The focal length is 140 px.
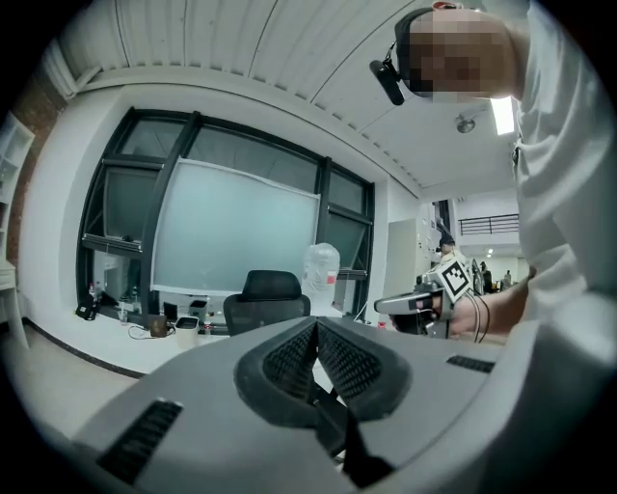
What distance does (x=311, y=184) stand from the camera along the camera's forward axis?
1.885 m

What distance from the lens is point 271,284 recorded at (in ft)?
2.712

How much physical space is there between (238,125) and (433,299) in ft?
6.928

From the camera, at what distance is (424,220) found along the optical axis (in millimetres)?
1784

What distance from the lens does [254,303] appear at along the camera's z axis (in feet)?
2.470

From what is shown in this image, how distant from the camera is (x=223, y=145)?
1.303 meters

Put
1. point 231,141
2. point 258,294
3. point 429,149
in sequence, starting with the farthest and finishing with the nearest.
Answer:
point 429,149 → point 231,141 → point 258,294

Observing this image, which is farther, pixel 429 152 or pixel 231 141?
pixel 429 152

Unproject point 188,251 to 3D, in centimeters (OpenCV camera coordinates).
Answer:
(-113.0, 4.6, 110.3)

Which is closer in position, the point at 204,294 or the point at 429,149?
the point at 204,294

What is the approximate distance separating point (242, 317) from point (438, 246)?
2844 millimetres

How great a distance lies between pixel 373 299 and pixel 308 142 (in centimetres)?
229.3

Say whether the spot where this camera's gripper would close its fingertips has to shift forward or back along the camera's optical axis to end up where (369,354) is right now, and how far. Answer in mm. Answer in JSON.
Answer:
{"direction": "back", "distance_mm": 50}

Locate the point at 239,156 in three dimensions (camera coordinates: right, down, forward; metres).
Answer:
(-0.819, -1.018, 1.402)

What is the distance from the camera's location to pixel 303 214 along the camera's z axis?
1715mm

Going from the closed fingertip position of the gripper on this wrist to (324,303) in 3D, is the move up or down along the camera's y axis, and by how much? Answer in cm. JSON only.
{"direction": "down", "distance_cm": 36.6}

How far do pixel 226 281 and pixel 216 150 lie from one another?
1425mm

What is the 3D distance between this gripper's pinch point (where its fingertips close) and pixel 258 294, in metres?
0.756

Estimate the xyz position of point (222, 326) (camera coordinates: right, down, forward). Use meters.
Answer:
(-0.919, 0.826, 1.248)

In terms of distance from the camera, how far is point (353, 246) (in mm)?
2146

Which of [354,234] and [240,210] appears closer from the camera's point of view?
[240,210]

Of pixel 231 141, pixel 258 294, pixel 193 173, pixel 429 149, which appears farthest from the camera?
pixel 429 149

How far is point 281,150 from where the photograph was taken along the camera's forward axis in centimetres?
166.0

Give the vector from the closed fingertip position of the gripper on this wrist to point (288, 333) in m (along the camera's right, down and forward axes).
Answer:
(-0.022, 0.001, -0.028)

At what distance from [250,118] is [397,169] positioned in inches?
89.85

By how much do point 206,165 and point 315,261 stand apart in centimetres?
143.4

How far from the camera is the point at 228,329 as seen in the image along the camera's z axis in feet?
2.056
